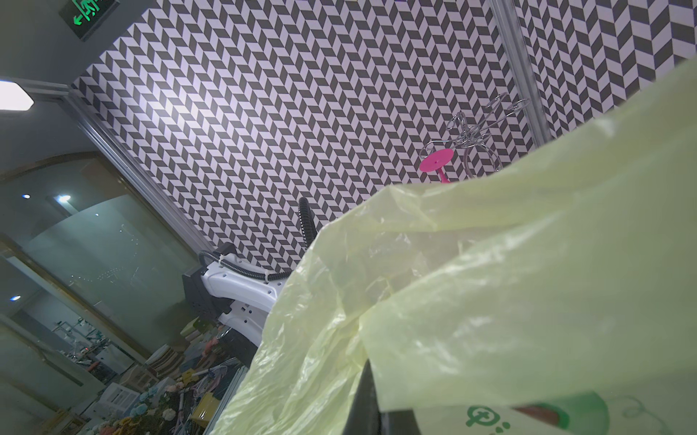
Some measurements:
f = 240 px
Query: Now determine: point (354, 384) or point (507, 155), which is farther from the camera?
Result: point (507, 155)
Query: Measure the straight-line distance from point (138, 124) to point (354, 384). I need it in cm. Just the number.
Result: 83.5
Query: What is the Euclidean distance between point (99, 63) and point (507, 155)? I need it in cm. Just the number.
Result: 104.9
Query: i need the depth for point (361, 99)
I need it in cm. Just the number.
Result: 62.7
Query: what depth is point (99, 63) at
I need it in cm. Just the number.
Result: 57.1
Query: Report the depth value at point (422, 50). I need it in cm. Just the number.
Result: 59.1
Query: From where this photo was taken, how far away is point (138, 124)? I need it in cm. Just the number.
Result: 62.9
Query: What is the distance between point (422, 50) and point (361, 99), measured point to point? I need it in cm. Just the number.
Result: 17.9
